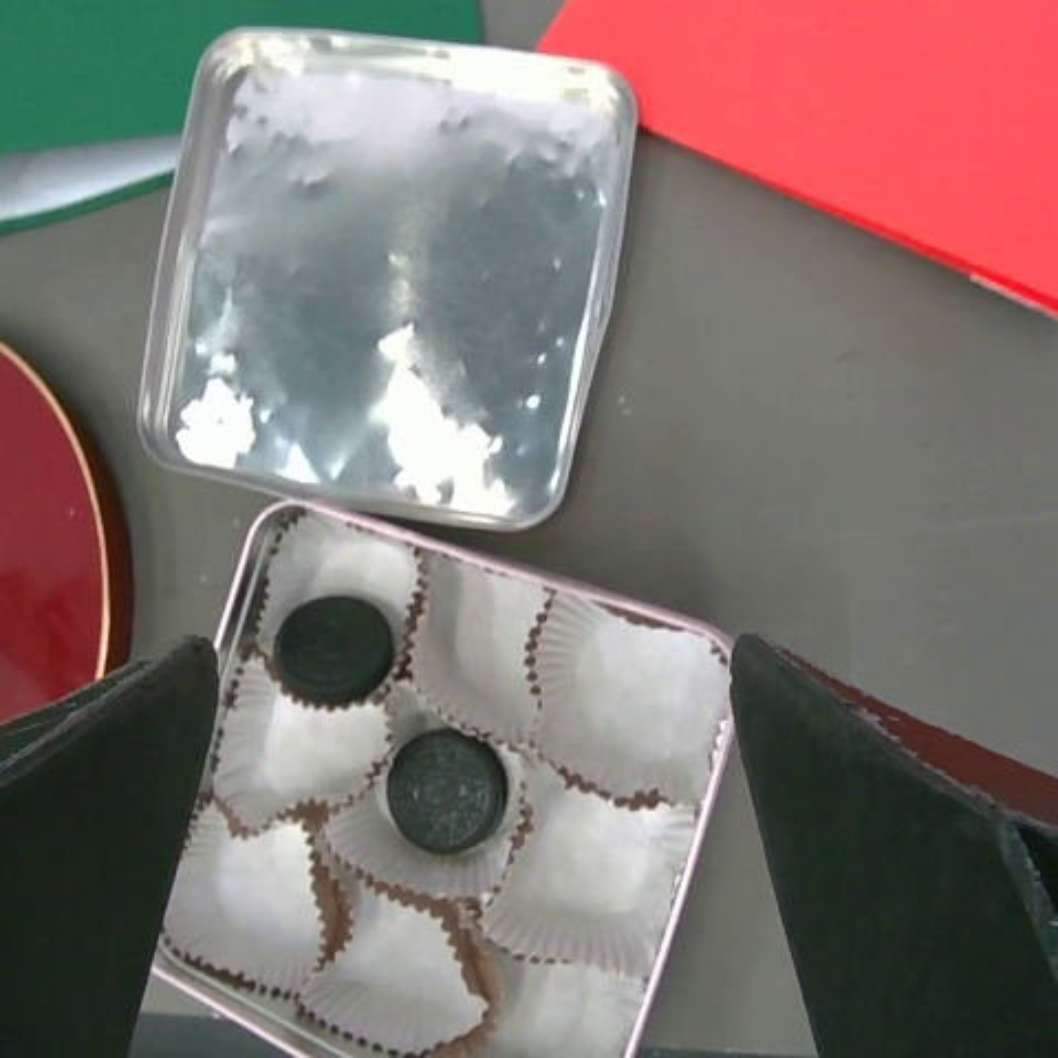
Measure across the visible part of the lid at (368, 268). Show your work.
Actual size: about 18.9 cm
Edge pixels: (166, 235), (608, 308)
Apparent size = sqrt((608 - 166)^2 + (308 - 235)^2) = 448 px
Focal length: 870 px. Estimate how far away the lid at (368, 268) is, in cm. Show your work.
Distance = focal length * actual size / apparent size = 870 * 18.9 / 448 = 36.7 cm
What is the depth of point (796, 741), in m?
0.12
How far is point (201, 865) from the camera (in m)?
0.33
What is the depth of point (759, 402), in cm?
32.2
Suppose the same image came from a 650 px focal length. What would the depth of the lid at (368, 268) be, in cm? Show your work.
Distance = focal length * actual size / apparent size = 650 * 18.9 / 448 = 27.4 cm
